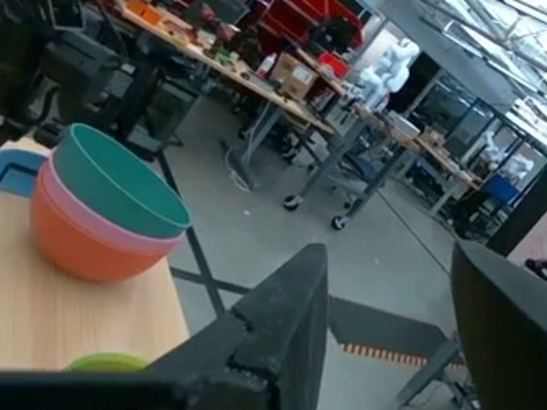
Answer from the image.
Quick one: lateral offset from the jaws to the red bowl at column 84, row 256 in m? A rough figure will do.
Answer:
left: 0.24
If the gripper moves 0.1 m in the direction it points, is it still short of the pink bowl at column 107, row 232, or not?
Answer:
Yes
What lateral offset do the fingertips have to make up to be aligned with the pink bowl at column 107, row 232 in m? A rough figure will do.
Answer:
left: 0.21
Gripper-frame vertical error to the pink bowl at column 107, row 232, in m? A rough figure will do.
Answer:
down: 0.15
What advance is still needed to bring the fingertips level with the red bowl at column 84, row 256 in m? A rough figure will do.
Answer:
0.32
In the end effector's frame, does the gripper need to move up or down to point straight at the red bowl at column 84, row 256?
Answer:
down
